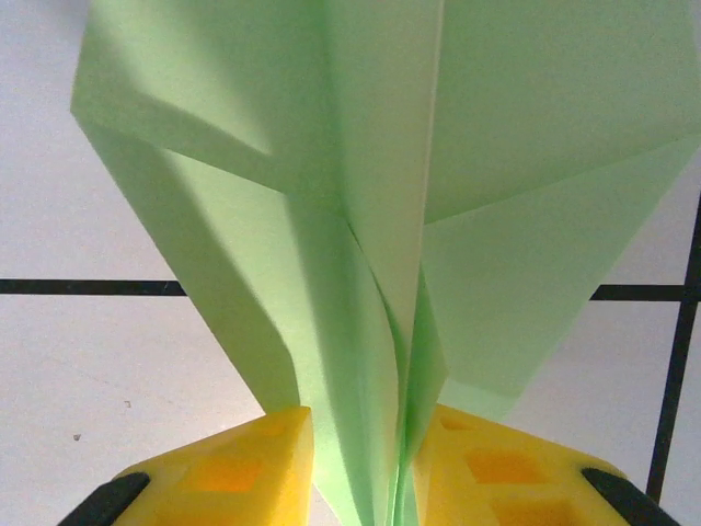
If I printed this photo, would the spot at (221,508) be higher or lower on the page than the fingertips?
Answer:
lower
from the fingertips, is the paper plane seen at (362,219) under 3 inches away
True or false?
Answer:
true
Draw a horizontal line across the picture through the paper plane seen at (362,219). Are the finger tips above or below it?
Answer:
below
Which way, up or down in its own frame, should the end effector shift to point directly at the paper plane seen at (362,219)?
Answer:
up
